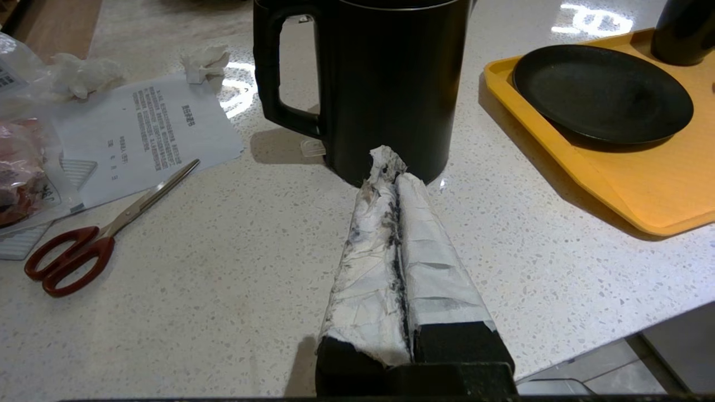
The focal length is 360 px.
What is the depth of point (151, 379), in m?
0.267
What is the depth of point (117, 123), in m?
0.452
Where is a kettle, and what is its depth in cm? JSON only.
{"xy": [386, 84], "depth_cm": 28.2}
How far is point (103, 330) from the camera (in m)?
0.290
